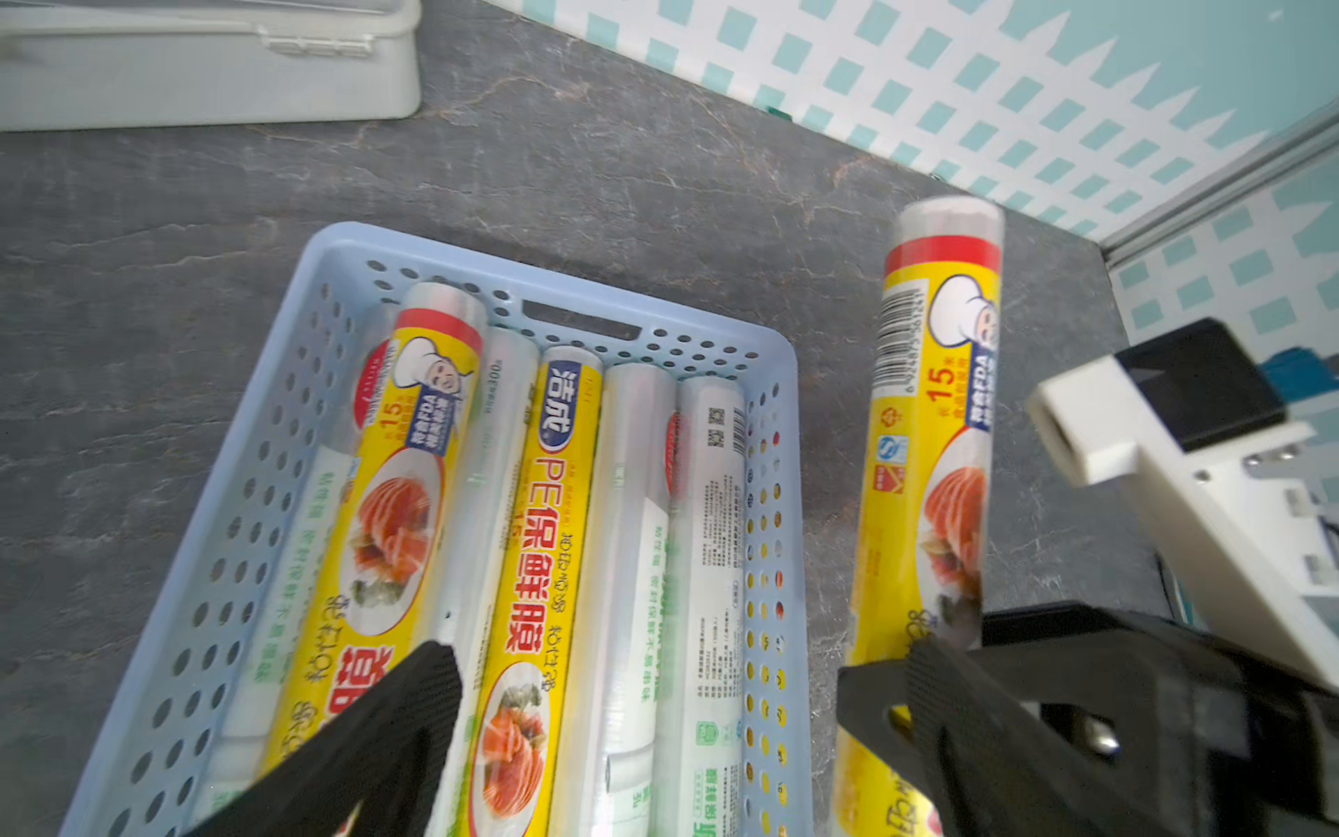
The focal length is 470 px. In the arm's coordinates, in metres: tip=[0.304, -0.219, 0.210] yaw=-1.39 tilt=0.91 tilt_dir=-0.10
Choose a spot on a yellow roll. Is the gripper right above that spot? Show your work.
Yellow roll: pixel (935, 434)
Going straight down, the gripper lands at: (568, 637)
Error right in the image ≈ 0.095 m
Error up in the image ≈ 0.061 m
Image right, in the arm's axes = (cos(yaw), sin(yaw)) = (cos(-1.39), sin(-1.39)) = (0.180, -0.984)
Image up, in the arm's axes = (-sin(yaw), cos(yaw)) = (0.984, 0.180)
Move = error right × image right + error up × image up = 0.095 × (0.180, -0.984) + 0.061 × (0.984, 0.180) = (0.077, -0.082) m
Goal = tip + move = (0.304, -0.219) + (0.077, -0.082) = (0.381, -0.301) m
Distance to move = √(0.077² + (-0.082)²) = 0.112 m
Lined up (within 0.02 m)? 0.112 ≥ 0.02, so no
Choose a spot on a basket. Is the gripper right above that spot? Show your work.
Basket: pixel (217, 522)
Going straight down, the gripper lands at: (568, 637)
Error right in the image ≈ -0.138 m
Error up in the image ≈ 0.040 m
Image right, in the arm's axes = (cos(yaw), sin(yaw)) = (cos(-1.39), sin(-1.39)) = (0.180, -0.984)
Image up, in the arm's axes = (-sin(yaw), cos(yaw)) = (0.984, 0.180)
Move = error right × image right + error up × image up = -0.138 × (0.180, -0.984) + 0.040 × (0.984, 0.180) = (0.015, 0.143) m
Goal = tip + move = (0.304, -0.219) + (0.015, 0.143) = (0.319, -0.076) m
Distance to move = √(0.015² + 0.143²) = 0.144 m
Lined up (within 0.02 m)? 0.144 ≥ 0.02, so no
